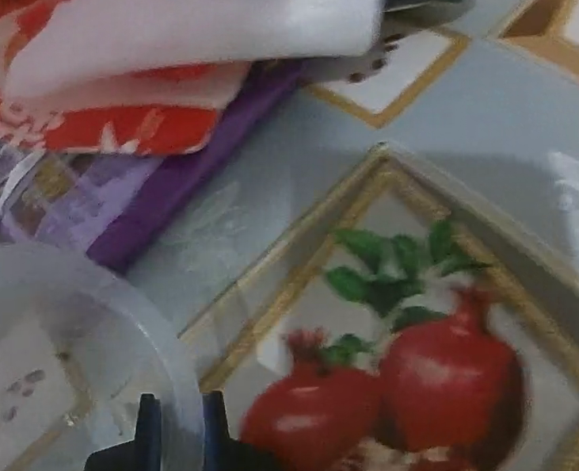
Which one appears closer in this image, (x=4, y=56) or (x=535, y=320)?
(x=535, y=320)

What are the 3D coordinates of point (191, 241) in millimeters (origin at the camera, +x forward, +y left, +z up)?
(151, 31, -2)

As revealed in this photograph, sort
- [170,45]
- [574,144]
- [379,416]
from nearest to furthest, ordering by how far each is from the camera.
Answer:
[379,416] → [574,144] → [170,45]

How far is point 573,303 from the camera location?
0.104 metres

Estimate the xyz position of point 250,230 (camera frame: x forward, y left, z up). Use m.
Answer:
(0.147, 0.012, 0.002)

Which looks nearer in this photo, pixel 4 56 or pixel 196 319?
pixel 196 319

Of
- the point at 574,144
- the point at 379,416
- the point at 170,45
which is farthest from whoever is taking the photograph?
the point at 170,45

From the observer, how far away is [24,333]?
122 millimetres

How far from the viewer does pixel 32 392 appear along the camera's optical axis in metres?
0.120

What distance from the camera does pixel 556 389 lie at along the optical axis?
3.72 inches

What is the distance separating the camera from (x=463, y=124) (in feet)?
0.477

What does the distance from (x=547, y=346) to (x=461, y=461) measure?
0.110 feet

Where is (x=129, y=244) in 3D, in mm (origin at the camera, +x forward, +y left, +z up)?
(157, 54, -3)

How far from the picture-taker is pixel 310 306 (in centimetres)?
12.6

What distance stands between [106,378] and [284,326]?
0.052 meters

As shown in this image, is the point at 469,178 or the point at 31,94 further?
the point at 31,94

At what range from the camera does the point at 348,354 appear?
115 mm

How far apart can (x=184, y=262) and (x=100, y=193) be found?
57 millimetres

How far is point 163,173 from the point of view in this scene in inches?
6.75

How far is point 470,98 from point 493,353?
0.284ft

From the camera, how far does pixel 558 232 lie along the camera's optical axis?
0.380ft

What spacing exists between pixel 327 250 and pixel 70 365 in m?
0.080
